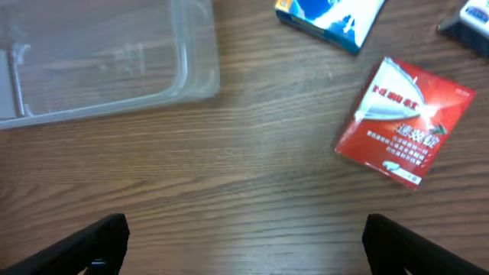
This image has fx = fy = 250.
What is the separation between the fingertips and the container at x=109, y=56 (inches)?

11.5in

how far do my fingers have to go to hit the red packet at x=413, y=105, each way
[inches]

right 5.3in, up 0.5in, forward 4.6in

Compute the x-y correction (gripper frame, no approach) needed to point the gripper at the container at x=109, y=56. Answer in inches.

left 6.4in, up 1.4in

